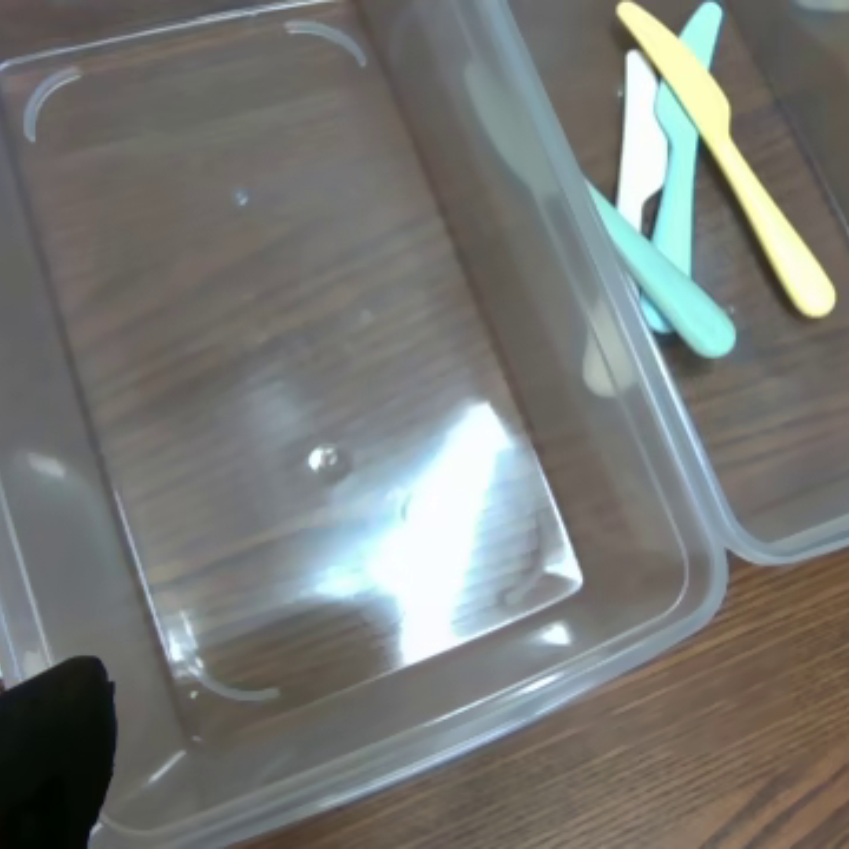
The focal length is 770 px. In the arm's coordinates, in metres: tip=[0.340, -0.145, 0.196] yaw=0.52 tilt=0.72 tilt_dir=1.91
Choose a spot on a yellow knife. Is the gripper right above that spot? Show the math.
Yellow knife: pixel (795, 262)
Where the gripper would land: (399, 648)
Error right in the image ≈ 0.169 m
Error up in the image ≈ 0.168 m
Image right, in the arm's axes = (cos(yaw), sin(yaw)) = (cos(0.52), sin(0.52)) = (0.868, 0.497)
Image up, in the arm's axes = (-sin(yaw), cos(yaw)) = (-0.497, 0.868)
Move = error right · image right + error up · image up = 0.169 · (0.868, 0.497) + 0.168 · (-0.497, 0.868) = (0.063, 0.230) m
Goal = tip + move = (0.340, -0.145) + (0.063, 0.230) = (0.403, 0.085) m
Distance to move = √(0.063² + 0.230²) = 0.238 m
Lined up (within 0.02 m)? 0.238 ≥ 0.02, so no
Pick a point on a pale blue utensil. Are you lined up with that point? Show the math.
Pale blue utensil: pixel (701, 34)
Where the gripper would land: (399, 648)
Error right in the image ≈ 0.132 m
Error up in the image ≈ 0.287 m
Image right, in the arm's axes = (cos(yaw), sin(yaw)) = (cos(0.52), sin(0.52)) = (0.868, 0.497)
Image up, in the arm's axes = (-sin(yaw), cos(yaw)) = (-0.497, 0.868)
Move = error right · image right + error up · image up = 0.132 · (0.868, 0.497) + 0.287 · (-0.497, 0.868) = (-0.028, 0.315) m
Goal = tip + move = (0.340, -0.145) + (-0.028, 0.315) = (0.312, 0.170) m
Distance to move = √((-0.028)² + 0.315²) = 0.316 m
Lined up (within 0.02 m)? 0.316 ≥ 0.02, so no
